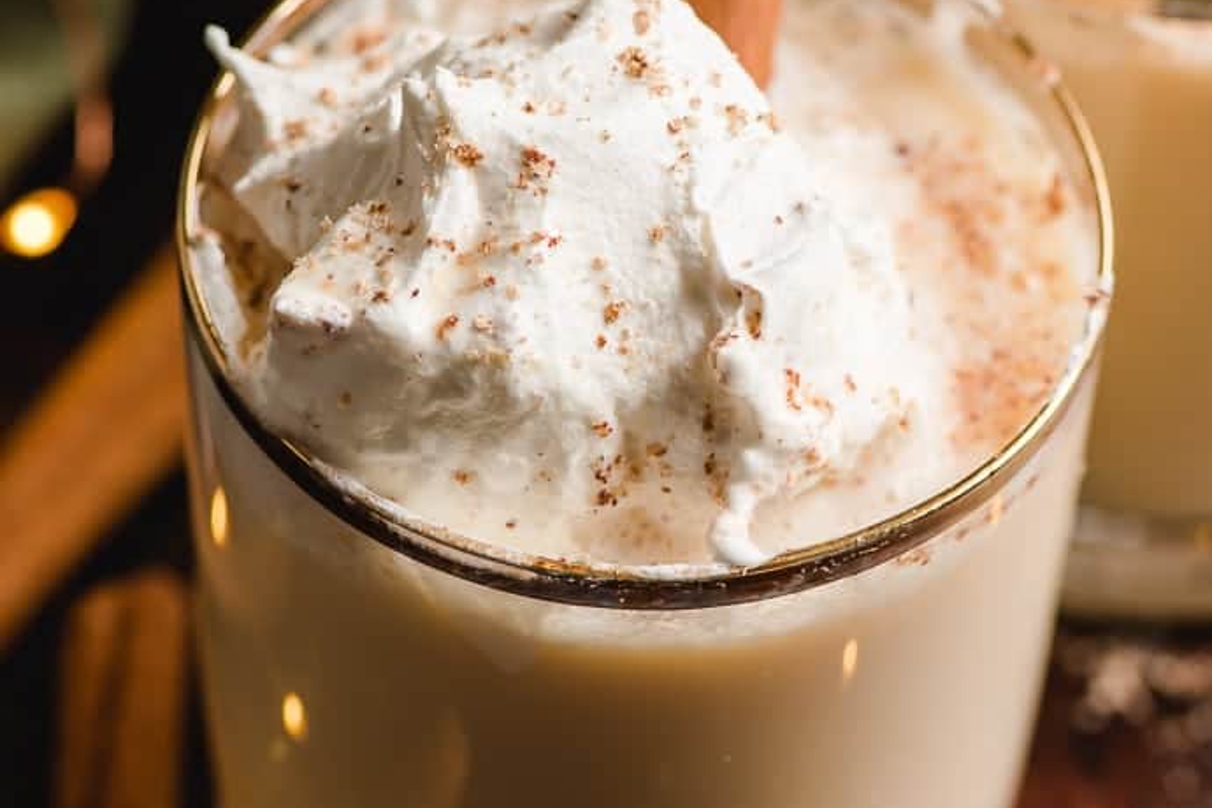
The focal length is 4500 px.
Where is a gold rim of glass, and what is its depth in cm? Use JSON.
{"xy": [656, 580], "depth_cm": 36.4}
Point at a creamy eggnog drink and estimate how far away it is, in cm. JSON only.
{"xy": [622, 515], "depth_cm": 37.4}
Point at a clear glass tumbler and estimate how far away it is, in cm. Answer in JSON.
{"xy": [622, 745], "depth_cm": 38.7}
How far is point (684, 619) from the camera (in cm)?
37.2
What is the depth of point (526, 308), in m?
0.369
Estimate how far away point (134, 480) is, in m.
0.494
